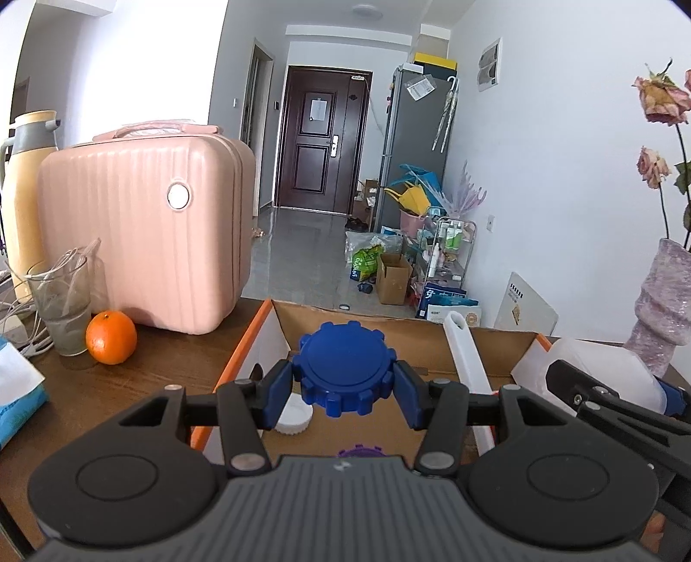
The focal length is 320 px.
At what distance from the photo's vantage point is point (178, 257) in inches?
12.33

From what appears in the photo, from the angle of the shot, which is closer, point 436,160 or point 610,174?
point 610,174

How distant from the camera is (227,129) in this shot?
2.576m

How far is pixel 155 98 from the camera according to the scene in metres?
2.021

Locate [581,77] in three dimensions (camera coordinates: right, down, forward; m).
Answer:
(0.893, -0.791, 0.761)

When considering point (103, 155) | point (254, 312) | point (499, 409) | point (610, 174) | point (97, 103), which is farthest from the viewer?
point (97, 103)

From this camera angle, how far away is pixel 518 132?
133.3cm

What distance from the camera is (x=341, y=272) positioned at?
8.884 ft

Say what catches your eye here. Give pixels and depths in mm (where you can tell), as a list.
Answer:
- white lid [295,417]: 264 mm
- white bar [469,368]: 283 mm
- blue gear-shaped cap [344,372]: 144 mm
- open cardboard box [497,342]: 352 mm
- purple gear [361,452]

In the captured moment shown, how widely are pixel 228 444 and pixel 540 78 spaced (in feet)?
5.565

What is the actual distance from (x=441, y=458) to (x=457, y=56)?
3.333 metres

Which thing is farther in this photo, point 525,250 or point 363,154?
point 363,154

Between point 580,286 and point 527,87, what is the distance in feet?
3.454

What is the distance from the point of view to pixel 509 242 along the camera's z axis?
1.405m

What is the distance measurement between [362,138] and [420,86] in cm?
187.8

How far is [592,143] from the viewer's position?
0.780m

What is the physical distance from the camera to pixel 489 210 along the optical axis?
166.2 centimetres

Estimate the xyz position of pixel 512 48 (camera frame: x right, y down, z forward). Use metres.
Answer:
(0.961, -1.367, 1.267)
